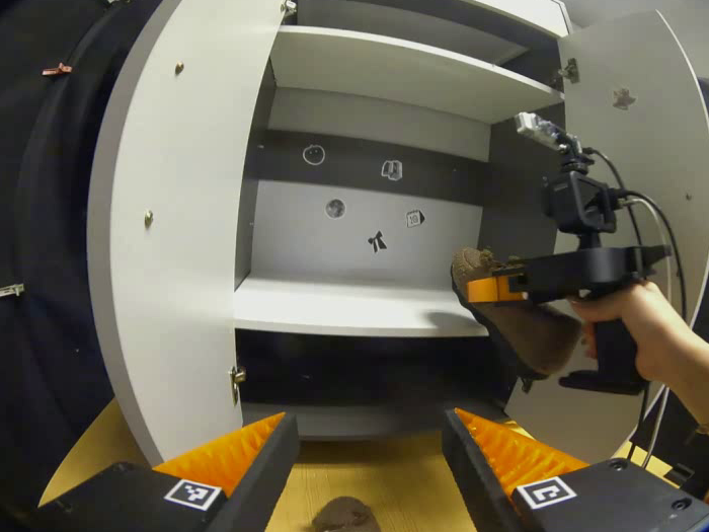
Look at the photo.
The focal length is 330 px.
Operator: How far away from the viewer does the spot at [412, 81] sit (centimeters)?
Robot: 47.8 centimeters
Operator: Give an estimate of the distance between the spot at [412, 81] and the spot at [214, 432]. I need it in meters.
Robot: 0.650 meters
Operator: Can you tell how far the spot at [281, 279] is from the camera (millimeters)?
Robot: 608 millimeters
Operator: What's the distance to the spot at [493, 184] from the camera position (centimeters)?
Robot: 62.4 centimeters
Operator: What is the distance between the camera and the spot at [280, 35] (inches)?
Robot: 13.6 inches
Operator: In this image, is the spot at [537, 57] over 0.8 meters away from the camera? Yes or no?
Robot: no
